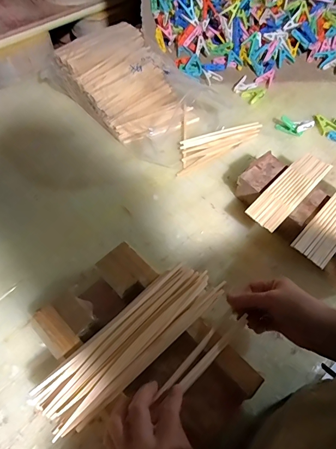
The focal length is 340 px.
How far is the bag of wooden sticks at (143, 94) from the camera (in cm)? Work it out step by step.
Edge pixels: (52, 55), (180, 159)
Physical span ≈ 34.5 cm
Span in the image = √((180 − 52)² + (159 − 55)²) = 165 px
Depth = focal length × physical span ÷ span in the image = 340 × 34.5 ÷ 165 = 71.1 cm
